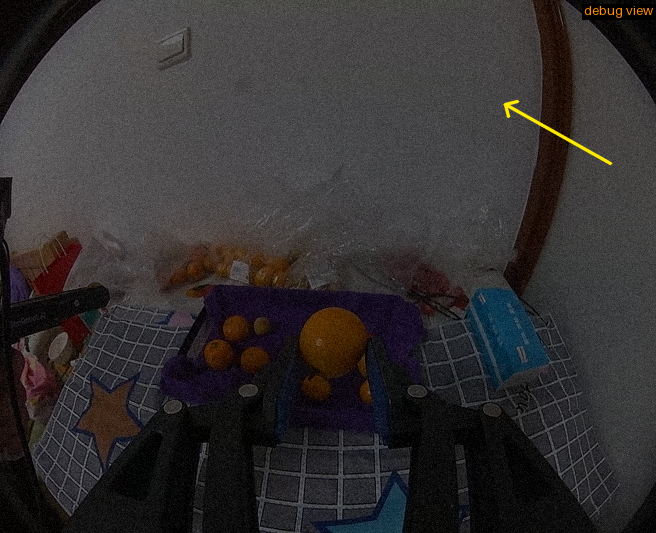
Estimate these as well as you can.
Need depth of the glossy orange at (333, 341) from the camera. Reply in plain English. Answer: That's 10.6 cm.
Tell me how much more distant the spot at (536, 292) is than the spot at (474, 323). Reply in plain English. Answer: Something like 11.3 cm.
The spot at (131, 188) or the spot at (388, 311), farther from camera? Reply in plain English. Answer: That would be the spot at (131, 188).
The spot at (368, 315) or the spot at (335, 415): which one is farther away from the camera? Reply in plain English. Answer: I think the spot at (368, 315).
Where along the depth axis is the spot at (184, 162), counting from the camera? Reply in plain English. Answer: Depth: 43.7 cm.
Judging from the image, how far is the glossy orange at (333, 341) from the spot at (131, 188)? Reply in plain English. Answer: roughly 67.7 cm
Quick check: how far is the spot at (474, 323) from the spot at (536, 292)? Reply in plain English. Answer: The distance is about 29.4 cm.
